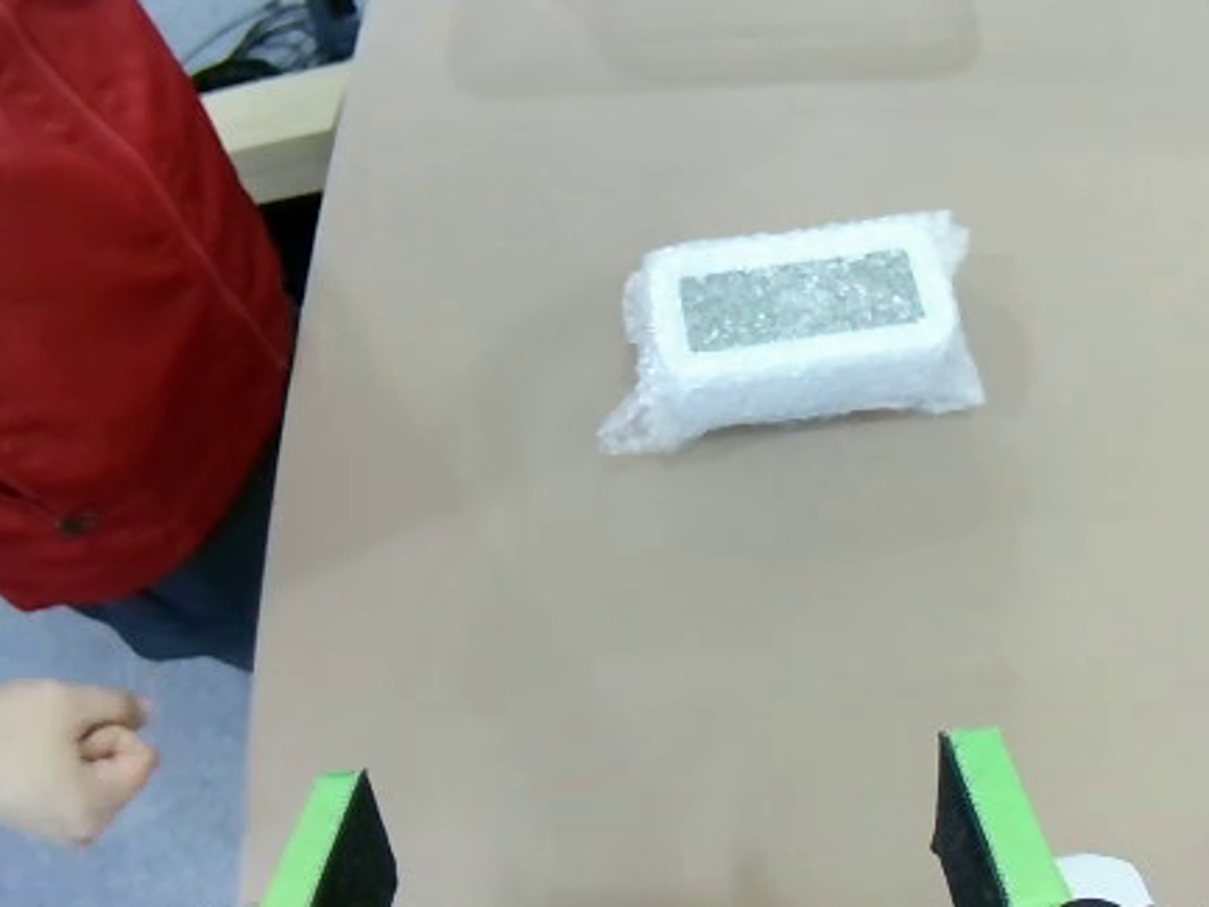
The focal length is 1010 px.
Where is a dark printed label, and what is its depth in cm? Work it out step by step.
Location: (799, 333)
Edges: (686, 315), (915, 283)
Apparent size = √((915 − 686)² + (315 − 283)²) = 231 px
True size ≈ 10.8 cm
Distance = focal length × true size ÷ apparent size = 1010 × 10.8 ÷ 231 = 47.2 cm
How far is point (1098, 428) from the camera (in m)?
0.472
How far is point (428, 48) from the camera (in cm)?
61.8
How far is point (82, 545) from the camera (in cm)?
58.1
